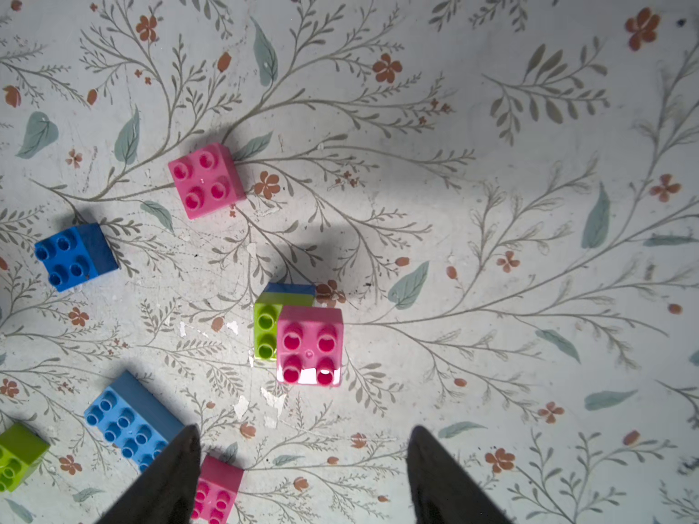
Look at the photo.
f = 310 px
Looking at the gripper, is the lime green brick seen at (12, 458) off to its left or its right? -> left
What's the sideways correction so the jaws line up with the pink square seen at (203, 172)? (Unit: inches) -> left by 2.4 in
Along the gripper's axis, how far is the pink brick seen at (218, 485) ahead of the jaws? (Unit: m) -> ~0.068 m
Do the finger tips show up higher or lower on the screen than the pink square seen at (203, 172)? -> lower
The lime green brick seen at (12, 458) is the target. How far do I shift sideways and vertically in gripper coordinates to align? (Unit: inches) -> left by 8.7 in, down by 5.2 in
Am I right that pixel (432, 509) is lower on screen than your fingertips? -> yes
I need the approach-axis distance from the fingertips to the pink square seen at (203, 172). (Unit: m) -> ~0.113 m
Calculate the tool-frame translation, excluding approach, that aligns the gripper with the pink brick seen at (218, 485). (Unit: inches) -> left by 2.5 in, down by 5.5 in
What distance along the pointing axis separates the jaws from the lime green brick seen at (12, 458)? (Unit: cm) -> ~8.0 cm
